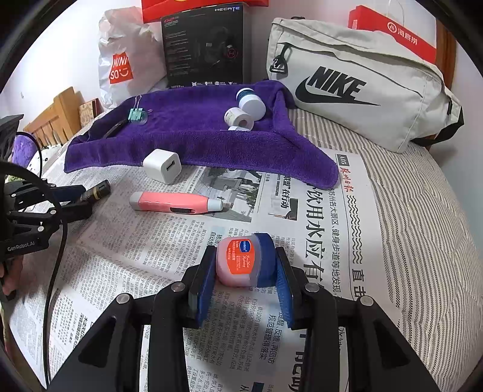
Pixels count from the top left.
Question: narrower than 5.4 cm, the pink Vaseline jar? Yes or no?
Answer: yes

